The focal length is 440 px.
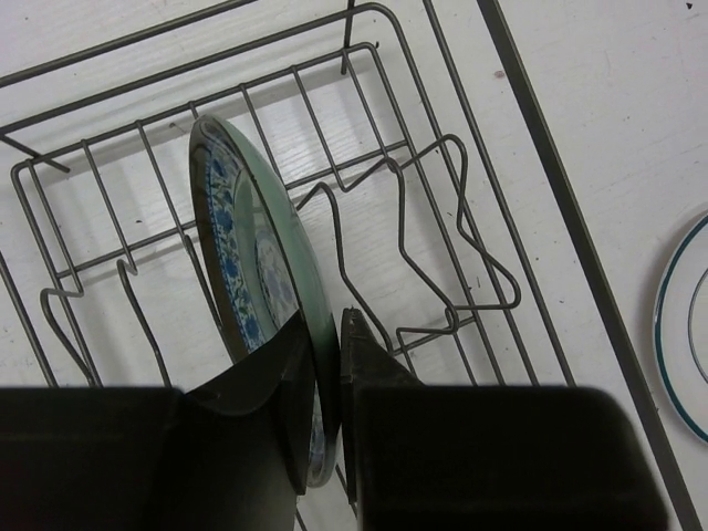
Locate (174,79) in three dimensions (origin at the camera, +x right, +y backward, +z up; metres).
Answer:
(-0.100, -0.252, 0.112)

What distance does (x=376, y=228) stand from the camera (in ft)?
0.878

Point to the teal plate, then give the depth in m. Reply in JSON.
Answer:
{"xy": [238, 237], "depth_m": 0.198}

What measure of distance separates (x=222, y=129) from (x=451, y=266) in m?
0.170

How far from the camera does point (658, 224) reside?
0.289 m

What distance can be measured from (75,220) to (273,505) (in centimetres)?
23.3

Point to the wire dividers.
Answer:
[426, 237]

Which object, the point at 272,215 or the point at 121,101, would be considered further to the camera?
the point at 121,101

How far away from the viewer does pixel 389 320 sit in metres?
0.268

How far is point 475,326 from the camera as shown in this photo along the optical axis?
275mm

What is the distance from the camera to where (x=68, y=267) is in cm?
24.7

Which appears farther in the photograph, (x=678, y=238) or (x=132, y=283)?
(x=678, y=238)

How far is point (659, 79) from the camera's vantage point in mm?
290

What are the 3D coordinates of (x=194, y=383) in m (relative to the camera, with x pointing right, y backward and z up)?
(-0.089, -0.255, -0.067)

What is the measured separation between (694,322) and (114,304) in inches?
14.62

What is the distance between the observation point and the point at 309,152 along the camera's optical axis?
262mm

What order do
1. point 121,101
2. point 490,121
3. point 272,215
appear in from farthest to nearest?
point 490,121
point 121,101
point 272,215

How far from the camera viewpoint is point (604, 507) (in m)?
0.028

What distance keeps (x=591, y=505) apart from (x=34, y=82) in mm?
313
